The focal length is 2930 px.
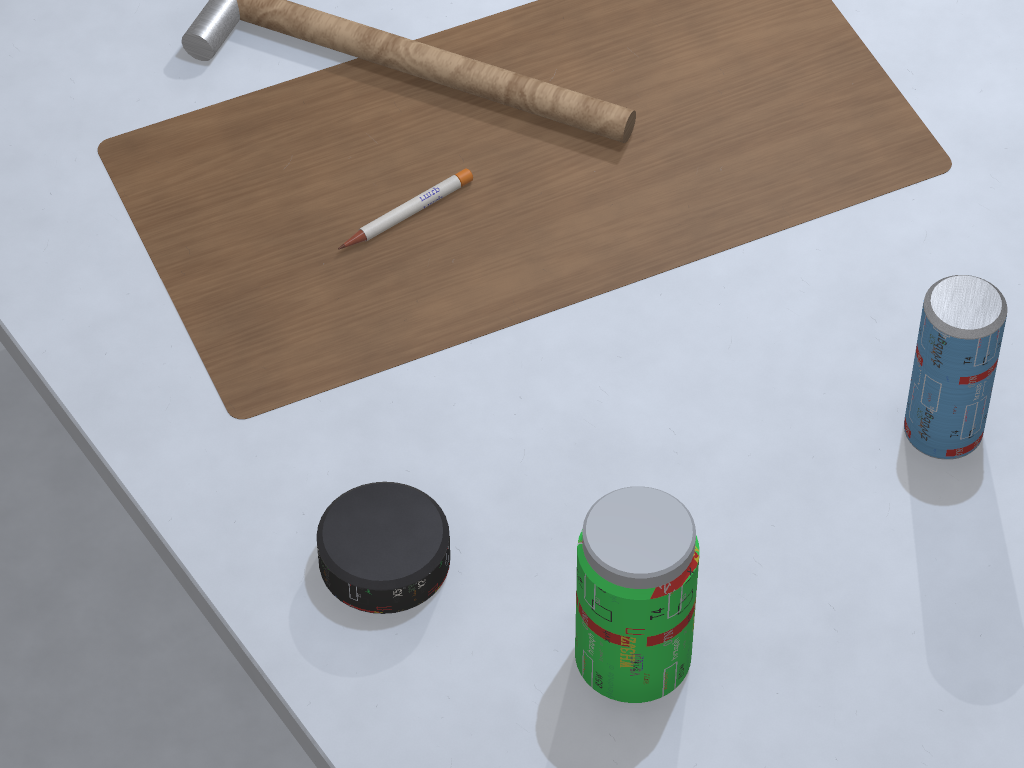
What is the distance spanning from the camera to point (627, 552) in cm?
172.9

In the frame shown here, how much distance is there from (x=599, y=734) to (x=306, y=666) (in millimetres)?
191

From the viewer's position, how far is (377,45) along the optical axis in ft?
7.08

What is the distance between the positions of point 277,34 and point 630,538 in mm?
633

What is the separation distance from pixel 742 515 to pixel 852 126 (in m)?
0.36

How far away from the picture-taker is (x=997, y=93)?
215.6 centimetres

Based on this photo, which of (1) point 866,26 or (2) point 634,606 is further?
(1) point 866,26

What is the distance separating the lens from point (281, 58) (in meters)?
2.18

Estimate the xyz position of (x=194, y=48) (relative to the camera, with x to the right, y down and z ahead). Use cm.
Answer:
(-23.6, -24.9, 217.2)

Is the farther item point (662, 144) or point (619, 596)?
point (662, 144)

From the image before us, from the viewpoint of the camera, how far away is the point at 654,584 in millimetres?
1726

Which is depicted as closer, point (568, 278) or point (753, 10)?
point (568, 278)

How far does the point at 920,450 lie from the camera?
194.2cm

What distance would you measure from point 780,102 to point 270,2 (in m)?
0.39

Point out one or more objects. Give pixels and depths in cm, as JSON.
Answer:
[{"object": "pen", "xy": [410, 207], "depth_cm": 207.4}, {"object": "can", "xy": [954, 366], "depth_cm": 186.4}]

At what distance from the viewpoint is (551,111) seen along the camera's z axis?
83.57 inches

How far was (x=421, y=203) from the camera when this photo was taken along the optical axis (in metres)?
2.08

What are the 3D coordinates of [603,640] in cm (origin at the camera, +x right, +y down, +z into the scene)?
(5.6, 15.6, 177.6)
